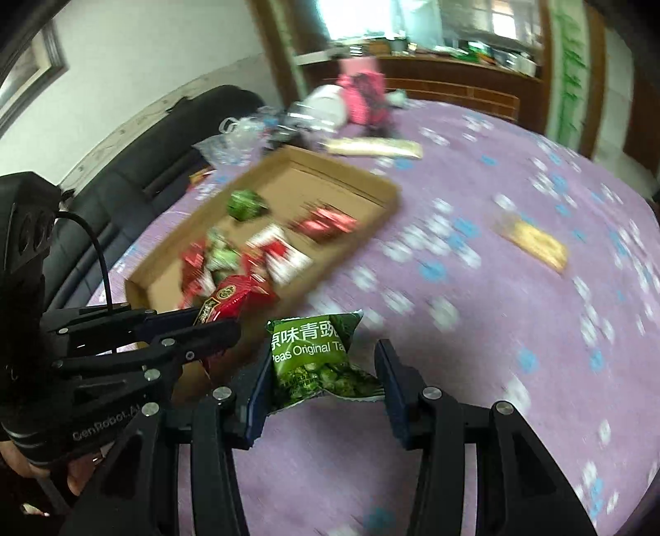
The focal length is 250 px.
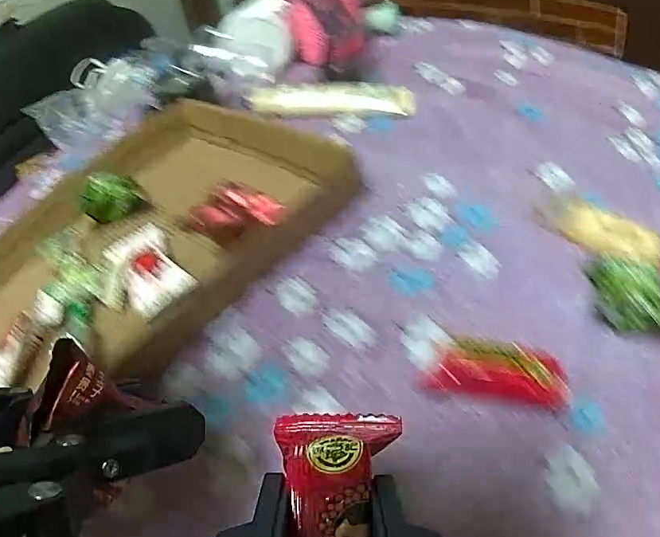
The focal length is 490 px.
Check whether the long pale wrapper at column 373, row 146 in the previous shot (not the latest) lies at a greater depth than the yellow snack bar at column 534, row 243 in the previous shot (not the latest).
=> yes
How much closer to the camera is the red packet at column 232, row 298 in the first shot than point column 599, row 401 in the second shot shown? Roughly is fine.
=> 4 centimeters
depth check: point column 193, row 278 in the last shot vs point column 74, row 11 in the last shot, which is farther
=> point column 74, row 11 in the last shot
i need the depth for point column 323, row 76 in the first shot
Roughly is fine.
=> about 103 centimeters
